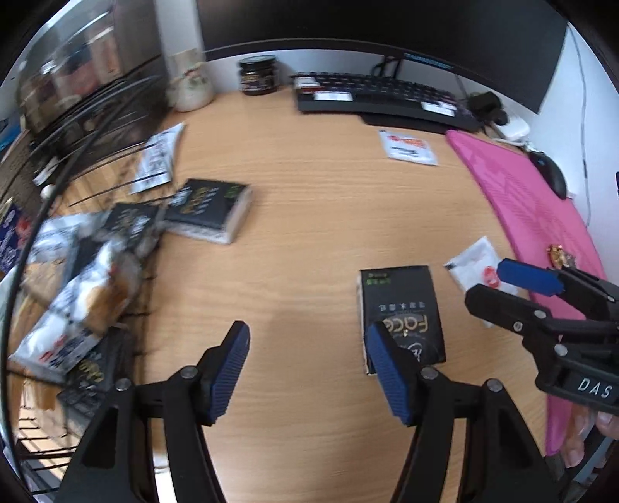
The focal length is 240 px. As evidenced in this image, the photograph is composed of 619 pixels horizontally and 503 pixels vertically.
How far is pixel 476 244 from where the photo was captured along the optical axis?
0.173 metres

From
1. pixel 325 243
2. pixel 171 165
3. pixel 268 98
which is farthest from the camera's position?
pixel 268 98

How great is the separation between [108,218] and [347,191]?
0.723 ft

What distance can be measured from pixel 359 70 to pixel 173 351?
0.488 m

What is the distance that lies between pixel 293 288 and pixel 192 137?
0.252m

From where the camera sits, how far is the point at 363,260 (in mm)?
167

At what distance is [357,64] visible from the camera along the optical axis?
0.310 meters

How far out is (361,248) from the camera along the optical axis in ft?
0.563

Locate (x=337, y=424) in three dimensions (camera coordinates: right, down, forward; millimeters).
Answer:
(18, 93, 114)

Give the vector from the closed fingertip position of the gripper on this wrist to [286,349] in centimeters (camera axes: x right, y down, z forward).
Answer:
(-1.2, 1.8, 0.6)

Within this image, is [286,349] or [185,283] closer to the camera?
[286,349]

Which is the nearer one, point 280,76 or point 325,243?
point 325,243

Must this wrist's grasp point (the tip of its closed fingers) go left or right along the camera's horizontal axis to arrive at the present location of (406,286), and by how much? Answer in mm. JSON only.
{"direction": "right", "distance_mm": 59}

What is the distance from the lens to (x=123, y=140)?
0.244 metres

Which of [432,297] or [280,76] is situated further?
[280,76]

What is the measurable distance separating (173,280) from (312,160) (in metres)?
0.168

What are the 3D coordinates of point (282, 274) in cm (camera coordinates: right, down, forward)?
(-1.6, 0.7, 16.1)

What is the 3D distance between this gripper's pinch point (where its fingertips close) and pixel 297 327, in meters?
0.015

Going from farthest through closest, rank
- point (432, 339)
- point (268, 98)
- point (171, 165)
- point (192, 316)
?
1. point (268, 98)
2. point (171, 165)
3. point (192, 316)
4. point (432, 339)

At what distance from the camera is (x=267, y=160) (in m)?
0.222

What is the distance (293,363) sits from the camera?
13.3 cm

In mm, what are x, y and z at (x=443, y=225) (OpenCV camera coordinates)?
(121, -34, 184)

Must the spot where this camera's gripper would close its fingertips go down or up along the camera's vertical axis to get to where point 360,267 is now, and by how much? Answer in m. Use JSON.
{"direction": "up", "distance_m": 0.032}

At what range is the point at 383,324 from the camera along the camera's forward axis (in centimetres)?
11.2

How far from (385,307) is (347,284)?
0.120 feet

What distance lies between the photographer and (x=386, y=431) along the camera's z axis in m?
0.110

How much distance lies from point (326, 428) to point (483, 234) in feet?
0.698
